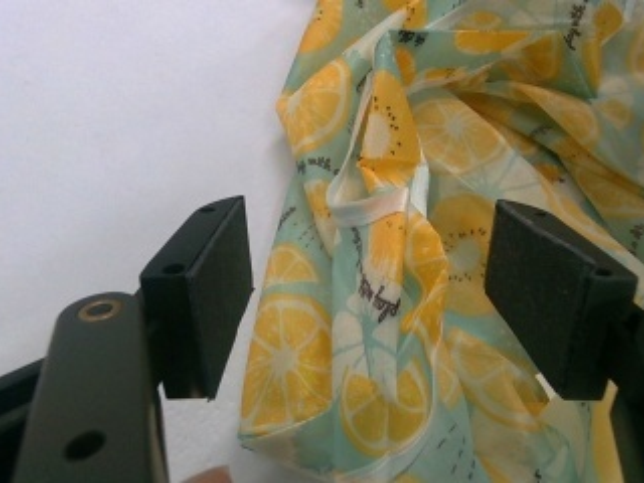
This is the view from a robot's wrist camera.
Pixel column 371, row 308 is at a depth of 11 centimeters.
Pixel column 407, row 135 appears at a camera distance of 16 centimeters.
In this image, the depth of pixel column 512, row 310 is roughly 10 centimeters.
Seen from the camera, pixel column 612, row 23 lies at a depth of 21 centimeters.
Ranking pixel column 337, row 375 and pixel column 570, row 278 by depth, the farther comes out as pixel column 337, row 375.
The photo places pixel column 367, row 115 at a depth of 16 centimeters.
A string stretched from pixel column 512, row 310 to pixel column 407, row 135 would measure 8 centimeters.
